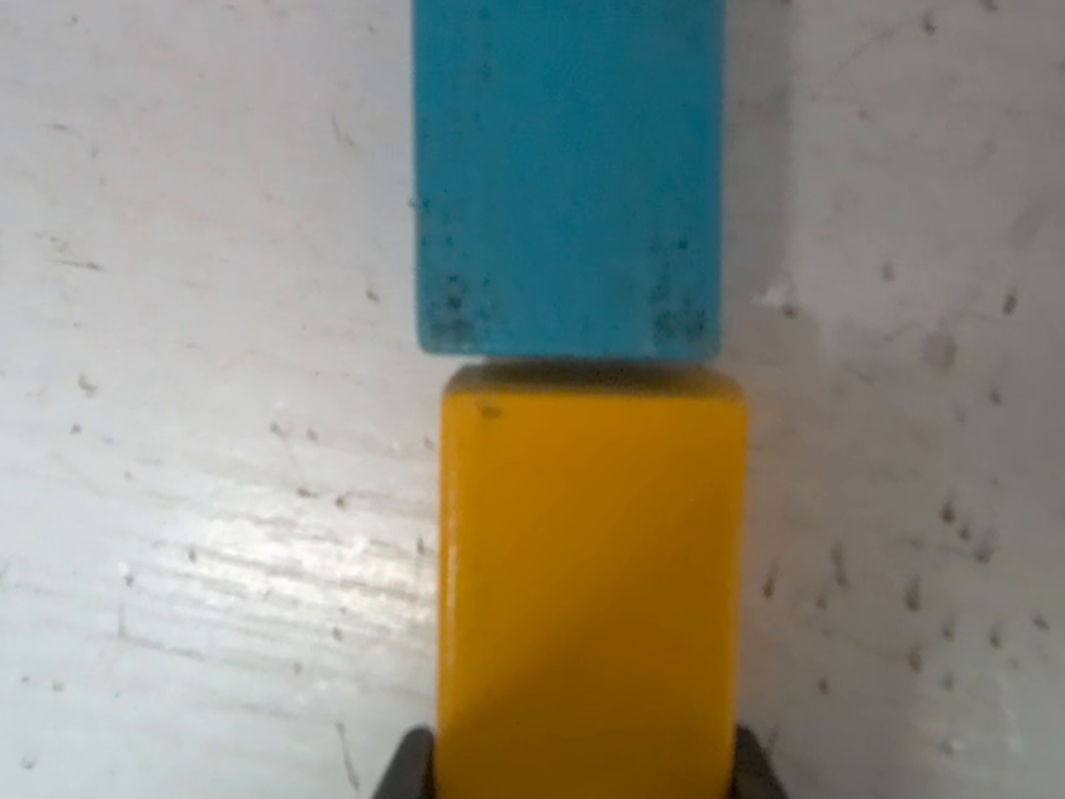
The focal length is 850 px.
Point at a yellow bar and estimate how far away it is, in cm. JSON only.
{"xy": [588, 461], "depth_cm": 8.1}
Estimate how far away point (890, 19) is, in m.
0.090
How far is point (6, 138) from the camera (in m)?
0.101
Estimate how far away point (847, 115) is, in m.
0.091
